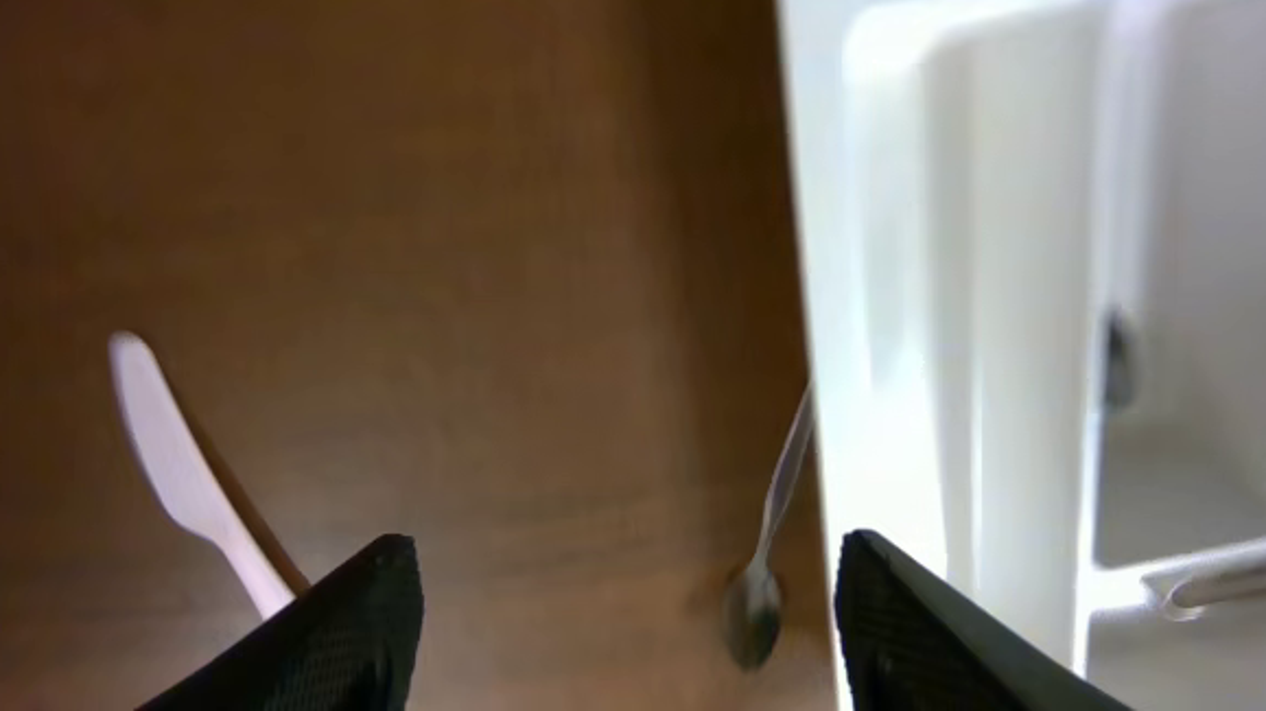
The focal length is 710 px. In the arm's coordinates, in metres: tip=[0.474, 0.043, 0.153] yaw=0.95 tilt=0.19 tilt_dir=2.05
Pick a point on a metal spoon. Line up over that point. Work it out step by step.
Metal spoon: pixel (751, 593)
Going straight down, the gripper lands at: (591, 282)
Offset right in the image ~ 0.067 m
Offset up in the image ~ -0.137 m
Image right, in the arm's axes = (cos(yaw), sin(yaw)) = (cos(0.95), sin(0.95)) = (0.582, 0.813)
Image up, in the arm's axes = (-sin(yaw), cos(yaw)) = (-0.813, 0.582)
Move = offset right * image right + offset up * image up = 0.067 * (0.582, 0.813) + (-0.137) * (-0.813, 0.582) = (0.150, -0.025) m
Goal = tip + move = (0.474, 0.043) + (0.150, -0.025) = (0.624, 0.018) m
Distance to move = sqrt(0.150**2 + (-0.025)**2) = 0.152 m
Already lined up (within 0.02 m)? 0.152 >= 0.02, so no
